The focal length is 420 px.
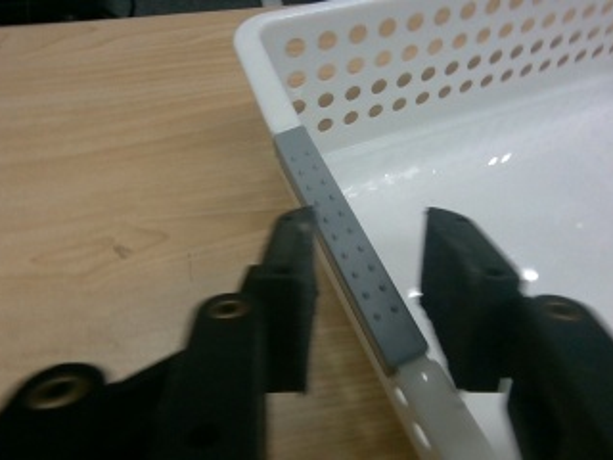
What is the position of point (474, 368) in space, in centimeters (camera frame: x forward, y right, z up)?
(7.9, 3.3, -2.7)

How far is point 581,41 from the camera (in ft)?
0.802

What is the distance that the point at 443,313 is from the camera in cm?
8.9

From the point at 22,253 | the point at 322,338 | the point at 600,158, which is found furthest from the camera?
the point at 600,158

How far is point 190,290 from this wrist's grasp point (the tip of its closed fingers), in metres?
0.110

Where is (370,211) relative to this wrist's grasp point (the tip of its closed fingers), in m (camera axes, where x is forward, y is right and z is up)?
(0.102, 0.017, 0.011)

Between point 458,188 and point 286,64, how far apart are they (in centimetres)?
11.1

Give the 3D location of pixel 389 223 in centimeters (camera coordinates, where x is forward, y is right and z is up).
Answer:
(20.9, 4.2, 0.3)

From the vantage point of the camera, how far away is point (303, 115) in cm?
21.1

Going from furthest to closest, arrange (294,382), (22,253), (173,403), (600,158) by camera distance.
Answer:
1. (600,158)
2. (22,253)
3. (294,382)
4. (173,403)

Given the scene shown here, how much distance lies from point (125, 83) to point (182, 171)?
3.48 inches

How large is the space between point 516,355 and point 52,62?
32.5cm

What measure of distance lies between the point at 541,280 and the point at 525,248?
0.018m

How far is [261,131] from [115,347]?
140mm

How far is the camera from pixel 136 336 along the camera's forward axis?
0.596 feet

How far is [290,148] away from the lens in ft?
0.432

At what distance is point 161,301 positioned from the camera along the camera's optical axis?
7.48 inches

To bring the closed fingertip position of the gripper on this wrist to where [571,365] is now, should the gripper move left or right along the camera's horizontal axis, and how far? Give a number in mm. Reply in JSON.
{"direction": "right", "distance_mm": 21}

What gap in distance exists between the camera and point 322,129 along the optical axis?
0.221m

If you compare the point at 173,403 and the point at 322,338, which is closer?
the point at 173,403

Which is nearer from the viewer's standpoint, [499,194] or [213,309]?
[213,309]

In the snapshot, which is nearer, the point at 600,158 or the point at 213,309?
the point at 213,309

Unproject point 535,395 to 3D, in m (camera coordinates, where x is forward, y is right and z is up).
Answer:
(0.064, 0.036, -0.026)

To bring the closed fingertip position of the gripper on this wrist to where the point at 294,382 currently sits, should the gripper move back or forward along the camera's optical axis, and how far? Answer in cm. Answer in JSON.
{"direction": "back", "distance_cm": 2.9}

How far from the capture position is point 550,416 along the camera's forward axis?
0.194 feet

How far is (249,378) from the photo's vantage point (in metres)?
0.058

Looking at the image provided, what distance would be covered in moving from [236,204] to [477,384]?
163 millimetres
